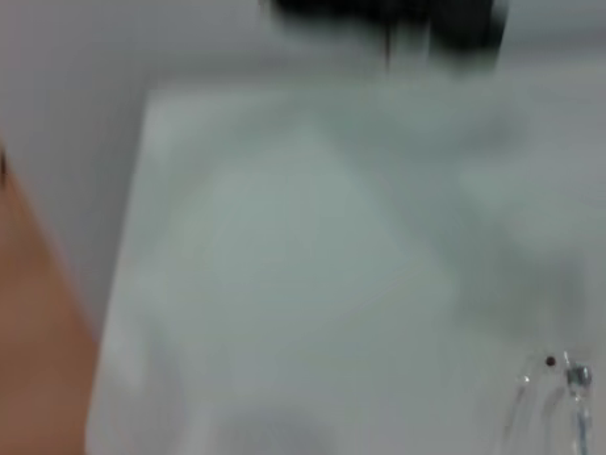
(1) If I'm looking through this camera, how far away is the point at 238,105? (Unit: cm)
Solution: 67.4 centimetres
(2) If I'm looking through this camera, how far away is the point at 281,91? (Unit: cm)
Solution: 68.1 centimetres
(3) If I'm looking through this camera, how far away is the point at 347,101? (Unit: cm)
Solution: 65.3 centimetres
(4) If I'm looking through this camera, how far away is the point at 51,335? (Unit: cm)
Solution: 145.4 centimetres
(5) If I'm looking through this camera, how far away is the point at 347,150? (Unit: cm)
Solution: 60.2 centimetres
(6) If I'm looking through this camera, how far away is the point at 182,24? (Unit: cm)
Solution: 73.0 centimetres
